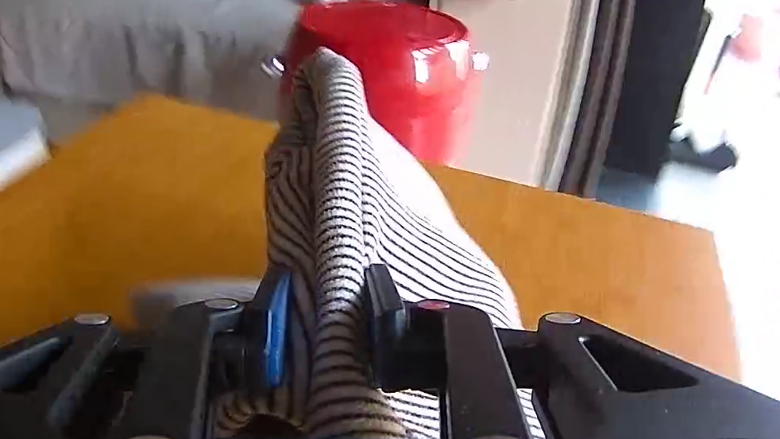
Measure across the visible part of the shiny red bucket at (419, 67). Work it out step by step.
Actual span ≈ 24.3 cm
Edges: (295, 24), (473, 104)
Span in pixels = √((473 - 295)² + (104 - 24)²) = 195 px
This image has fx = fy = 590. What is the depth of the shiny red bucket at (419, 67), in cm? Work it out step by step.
Distance = focal length · actual span / span in pixels = 590 · 24.3 / 195 = 73.5 cm
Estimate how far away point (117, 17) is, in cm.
117.8
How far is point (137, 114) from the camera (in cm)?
53.7
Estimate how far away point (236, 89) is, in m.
1.105
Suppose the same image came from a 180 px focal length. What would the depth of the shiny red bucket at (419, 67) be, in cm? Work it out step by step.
Distance = focal length · actual span / span in pixels = 180 · 24.3 / 195 = 22.4 cm
